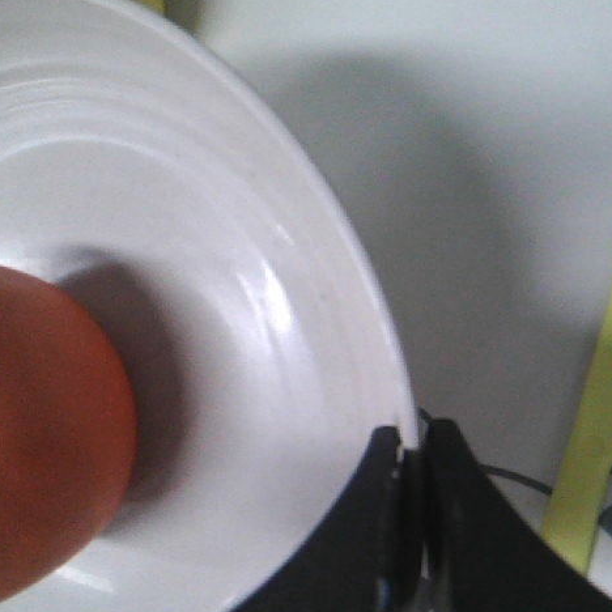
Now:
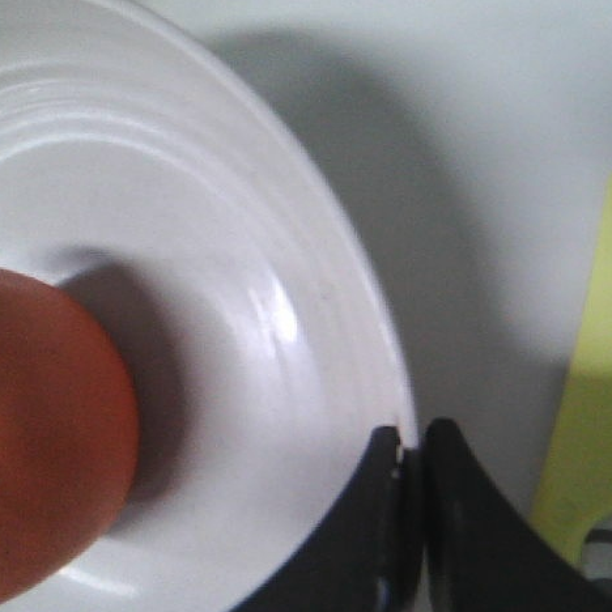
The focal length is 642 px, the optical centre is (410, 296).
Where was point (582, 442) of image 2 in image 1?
[609, 392]
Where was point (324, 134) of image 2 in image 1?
[389, 135]
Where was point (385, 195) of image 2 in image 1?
[441, 188]
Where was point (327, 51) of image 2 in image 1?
[391, 64]
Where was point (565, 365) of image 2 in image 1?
[593, 333]
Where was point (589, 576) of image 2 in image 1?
out of view
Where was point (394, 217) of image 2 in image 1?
[449, 207]
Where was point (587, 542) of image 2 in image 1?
out of view
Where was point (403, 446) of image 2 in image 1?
on the gripper
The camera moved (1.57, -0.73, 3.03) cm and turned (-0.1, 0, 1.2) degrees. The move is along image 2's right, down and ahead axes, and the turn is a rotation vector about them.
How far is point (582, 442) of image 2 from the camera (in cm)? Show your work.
Same point in image 1: (609, 392)
Lens distortion: small
Without the rotation = (609, 392) rotated by (0.1, 0, -1.2) degrees = (611, 387)
Shift in y = 387 − 442 = -55 px
Pixels from centre = 387 − 296 = 91 px
Depth = (focal length × move down − pixels from centre × move ahead) / shift = (642 × (-0.73) − 91 × 3.03) / (-55) = (-468.66 − 275.73) / (-55) = -744.39 / (-55) = 13.5 cm
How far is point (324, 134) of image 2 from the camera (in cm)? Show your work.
Same point in image 1: (389, 135)
Lens distortion: small
Without the rotation = (389, 135) rotated by (0.1, 0, -1.2) degrees = (386, 134)
Shift in x = 386 − 324 = 62 px
Pixels from centre = 386 − 410 = -24 px
Depth = (focal length × move right − pixels from centre × move ahead) / shift = (642 × 1.57 − (-24) × 3.03) / 62 = (1007.94 − (-72.72)) / 62 = 1080.66 / 62 = 17.4 cm
